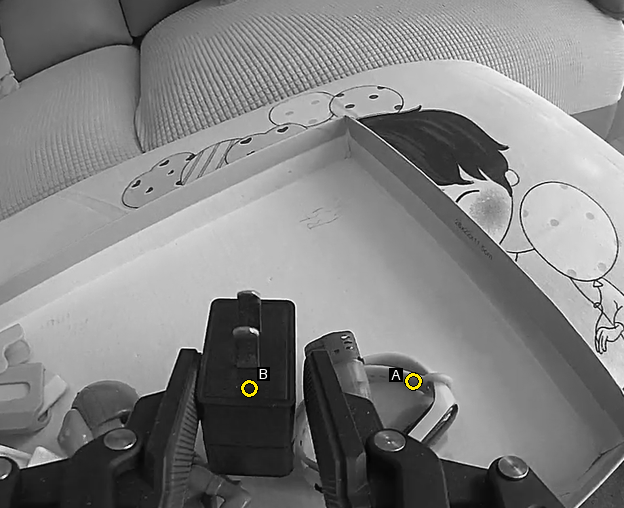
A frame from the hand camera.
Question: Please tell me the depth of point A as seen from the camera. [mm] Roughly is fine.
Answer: Measured from the camera, point A is 154 mm away.

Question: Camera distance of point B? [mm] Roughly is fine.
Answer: Along the camera's viewing axis, point B is 108 mm out.

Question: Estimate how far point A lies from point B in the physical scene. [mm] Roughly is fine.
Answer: As the crow flies, point B to point A is 74 mm.

